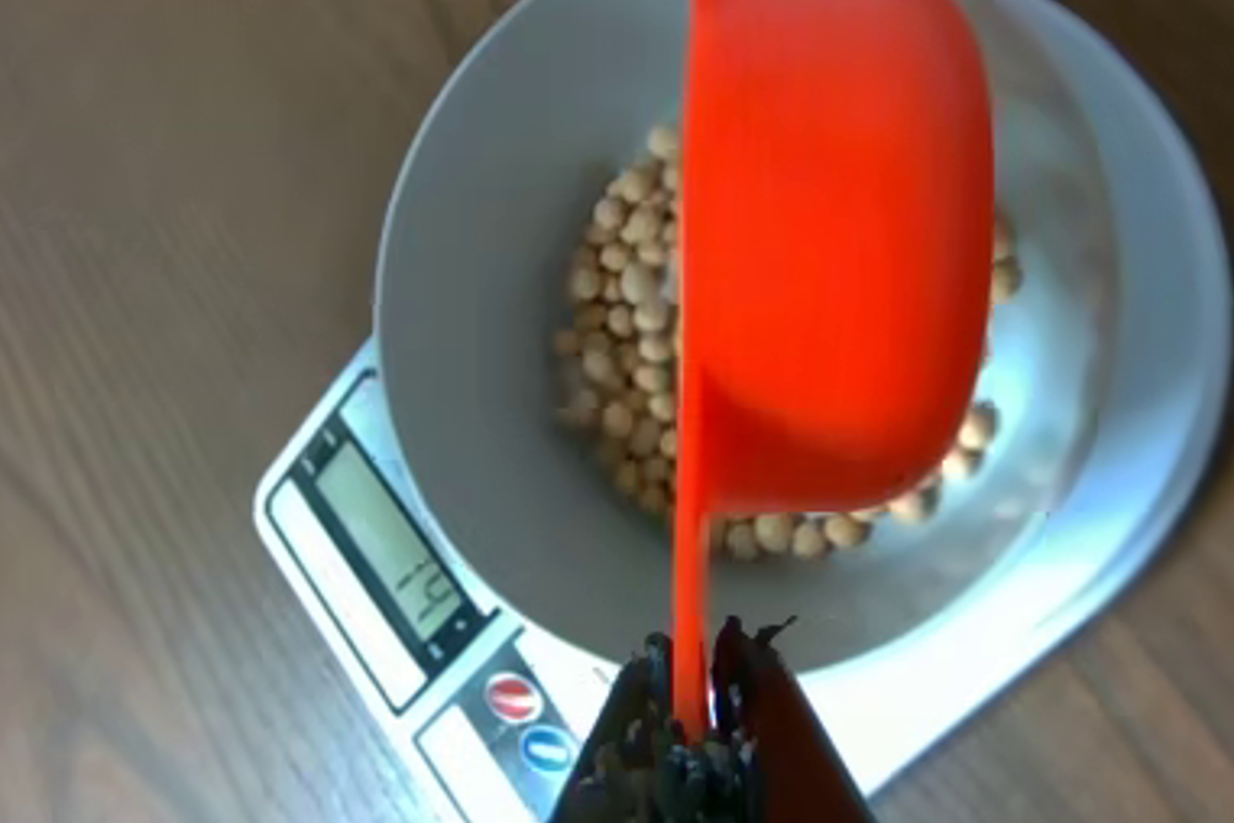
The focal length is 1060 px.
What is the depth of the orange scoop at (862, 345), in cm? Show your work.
Actual size ≈ 2.9 cm
Opposite edges: (683, 340), (981, 349)
Size in pixels = √((981 - 683)² + (349 - 340)²) = 298 px
Depth = focal length · actual size / size in pixels = 1060 · 2.9 / 298 = 10.3 cm
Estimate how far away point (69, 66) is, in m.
0.338
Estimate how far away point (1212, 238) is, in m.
0.184
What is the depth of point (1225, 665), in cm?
20.2
